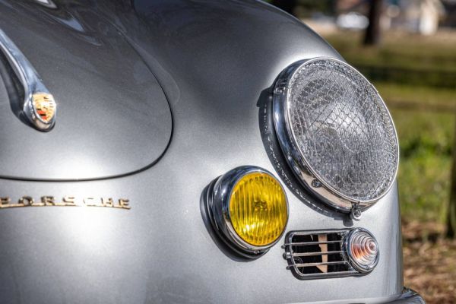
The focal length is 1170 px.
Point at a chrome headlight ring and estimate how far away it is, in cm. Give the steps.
Pixel: (335, 132)
Opposite edges: (299, 62), (372, 204)
Size in the image = sqrt((372 - 299)^2 + (204 - 62)^2) = 160 px
Real size ≈ 21.0 cm
Depth = focal length * real size / size in the image = 1170 * 21.0 / 160 = 153.6 cm
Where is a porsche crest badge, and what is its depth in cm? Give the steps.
Pixel: (44, 106)
Opposite edges: (39, 93), (49, 121)
Size in the image = sqrt((49 - 39)^2 + (121 - 93)^2) = 30 px
Real size ≈ 3.6 cm
Depth = focal length * real size / size in the image = 1170 * 3.6 / 30 = 140.4 cm
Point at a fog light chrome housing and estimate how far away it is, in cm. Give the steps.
Pixel: (248, 210)
Opposite edges: (235, 168), (261, 254)
Size in the image = sqrt((261 - 235)^2 + (254 - 168)^2) = 90 px
Real size ≈ 11.1 cm
Depth = focal length * real size / size in the image = 1170 * 11.1 / 90 = 144.3 cm
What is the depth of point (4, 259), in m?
1.31
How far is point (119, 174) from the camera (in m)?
1.40
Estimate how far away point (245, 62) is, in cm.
158.4
